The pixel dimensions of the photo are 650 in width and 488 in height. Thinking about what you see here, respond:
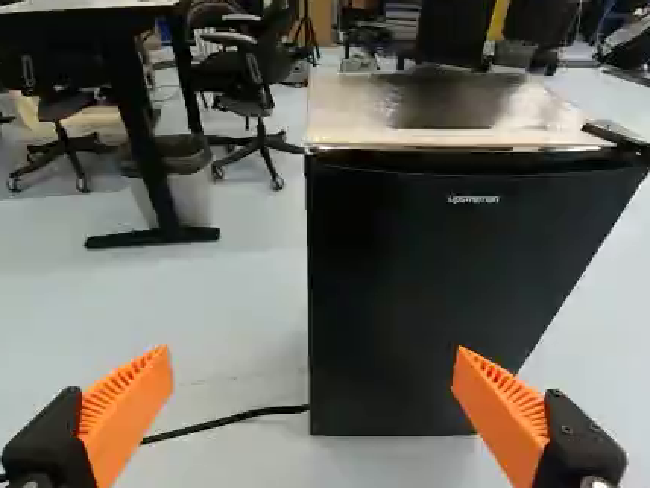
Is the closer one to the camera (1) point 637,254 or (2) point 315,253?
(2) point 315,253

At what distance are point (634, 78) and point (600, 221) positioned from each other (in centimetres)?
519.5

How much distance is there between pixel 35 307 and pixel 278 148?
143.5 cm

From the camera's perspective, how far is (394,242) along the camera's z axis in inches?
21.85

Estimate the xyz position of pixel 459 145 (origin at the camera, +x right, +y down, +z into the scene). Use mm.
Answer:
(180, -130, 501)

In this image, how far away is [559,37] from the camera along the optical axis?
3925mm

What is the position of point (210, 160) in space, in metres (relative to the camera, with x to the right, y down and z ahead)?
(-0.463, -0.335, 1.491)

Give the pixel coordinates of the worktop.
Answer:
[120,0]

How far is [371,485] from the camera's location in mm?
809

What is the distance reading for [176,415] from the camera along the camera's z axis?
921mm

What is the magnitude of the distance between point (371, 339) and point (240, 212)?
1206 mm

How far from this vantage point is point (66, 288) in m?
1.286

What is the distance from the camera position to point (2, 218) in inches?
64.80

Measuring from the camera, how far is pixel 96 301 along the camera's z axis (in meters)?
1.237

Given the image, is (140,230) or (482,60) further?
(482,60)

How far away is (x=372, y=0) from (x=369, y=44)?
584mm

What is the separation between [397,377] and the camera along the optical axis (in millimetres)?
763

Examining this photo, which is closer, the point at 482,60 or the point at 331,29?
the point at 482,60
